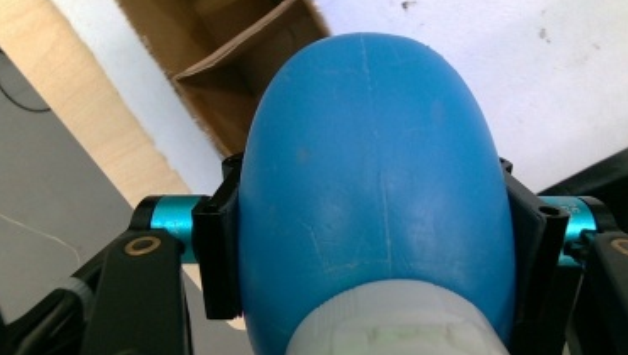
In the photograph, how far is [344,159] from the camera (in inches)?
2.85

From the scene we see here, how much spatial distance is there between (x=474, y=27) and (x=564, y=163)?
18.6cm

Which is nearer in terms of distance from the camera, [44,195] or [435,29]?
[435,29]

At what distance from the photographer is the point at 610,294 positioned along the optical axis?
6.0cm

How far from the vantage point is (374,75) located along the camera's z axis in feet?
0.263

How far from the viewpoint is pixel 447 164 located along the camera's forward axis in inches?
2.89

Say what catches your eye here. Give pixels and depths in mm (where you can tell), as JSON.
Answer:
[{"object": "bottle", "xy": [369, 169], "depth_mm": 71}, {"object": "box", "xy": [227, 60]}]

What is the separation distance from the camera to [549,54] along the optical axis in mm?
364

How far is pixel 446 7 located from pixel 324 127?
346 mm

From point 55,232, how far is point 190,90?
1.290 metres

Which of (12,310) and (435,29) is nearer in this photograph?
(435,29)

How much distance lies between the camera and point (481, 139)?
0.081 m

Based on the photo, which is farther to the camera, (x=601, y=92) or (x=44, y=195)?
(x=44, y=195)

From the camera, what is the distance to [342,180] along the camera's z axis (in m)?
0.071

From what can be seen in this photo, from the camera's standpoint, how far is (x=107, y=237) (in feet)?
4.080

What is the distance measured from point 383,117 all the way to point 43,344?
7.2 centimetres

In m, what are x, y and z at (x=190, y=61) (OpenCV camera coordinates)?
(-0.091, -0.086, 0.274)

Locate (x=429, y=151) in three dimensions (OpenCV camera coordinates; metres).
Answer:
(0.023, -0.005, 0.073)
